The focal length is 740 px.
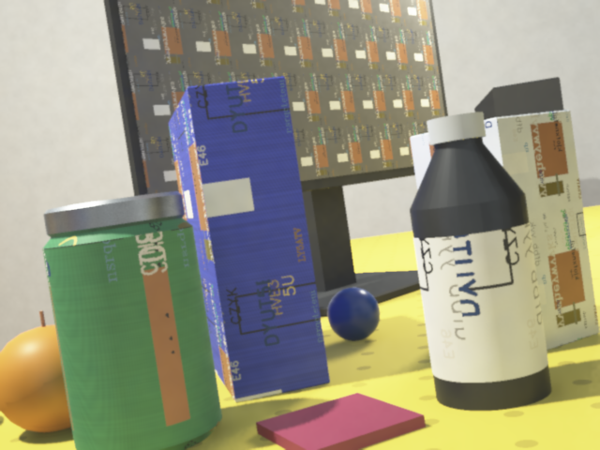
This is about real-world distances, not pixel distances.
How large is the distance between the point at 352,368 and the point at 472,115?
0.204m

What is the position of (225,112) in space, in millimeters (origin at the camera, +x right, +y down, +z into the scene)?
(-46, -70, 462)

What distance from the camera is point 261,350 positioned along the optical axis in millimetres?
468

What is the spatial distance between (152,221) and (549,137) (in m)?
0.268

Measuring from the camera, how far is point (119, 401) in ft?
1.227

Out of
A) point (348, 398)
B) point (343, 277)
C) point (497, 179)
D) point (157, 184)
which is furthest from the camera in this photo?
point (343, 277)

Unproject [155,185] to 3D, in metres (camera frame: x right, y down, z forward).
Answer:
(-0.131, -0.036, 0.673)

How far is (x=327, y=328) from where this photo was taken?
66.9 cm

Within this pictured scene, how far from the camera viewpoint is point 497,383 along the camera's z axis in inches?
14.86

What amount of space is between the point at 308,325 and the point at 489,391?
13.5 centimetres

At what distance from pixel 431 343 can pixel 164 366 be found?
5.60 inches

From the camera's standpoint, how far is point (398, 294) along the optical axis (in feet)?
2.576

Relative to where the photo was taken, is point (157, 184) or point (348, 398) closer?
point (348, 398)

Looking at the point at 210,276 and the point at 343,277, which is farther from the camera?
the point at 343,277

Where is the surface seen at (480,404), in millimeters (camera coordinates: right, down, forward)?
(93, 92, 381)

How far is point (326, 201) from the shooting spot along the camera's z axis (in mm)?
850

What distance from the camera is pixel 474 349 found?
1.243 ft

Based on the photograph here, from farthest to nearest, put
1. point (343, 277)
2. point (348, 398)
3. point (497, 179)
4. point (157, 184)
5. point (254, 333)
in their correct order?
point (343, 277) → point (157, 184) → point (254, 333) → point (348, 398) → point (497, 179)

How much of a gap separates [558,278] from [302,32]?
455mm

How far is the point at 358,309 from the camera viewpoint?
0.578 metres

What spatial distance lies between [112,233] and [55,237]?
1.43 inches

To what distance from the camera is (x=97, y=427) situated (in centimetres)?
37.8

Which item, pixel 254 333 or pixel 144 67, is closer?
pixel 254 333
